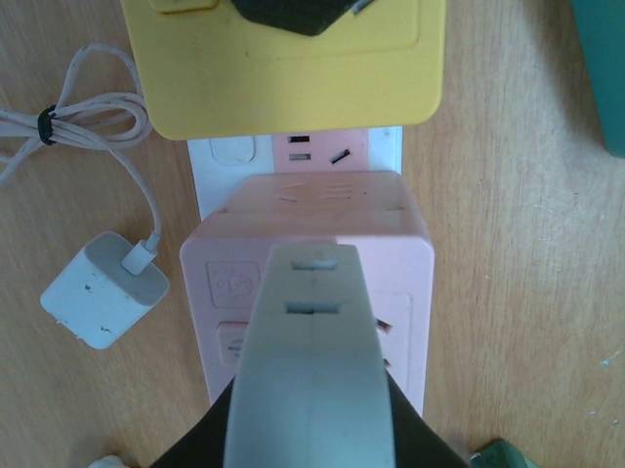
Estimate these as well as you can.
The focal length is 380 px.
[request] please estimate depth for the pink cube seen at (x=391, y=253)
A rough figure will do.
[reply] 8 centimeters.
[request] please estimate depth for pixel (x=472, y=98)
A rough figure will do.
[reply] 15 centimeters.
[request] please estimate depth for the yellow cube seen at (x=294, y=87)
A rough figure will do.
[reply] 7 centimeters.
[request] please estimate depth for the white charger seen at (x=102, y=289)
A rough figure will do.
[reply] 17 centimeters.
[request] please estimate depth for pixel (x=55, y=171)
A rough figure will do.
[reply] 18 centimeters.
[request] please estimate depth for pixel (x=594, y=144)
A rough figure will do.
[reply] 15 centimeters.
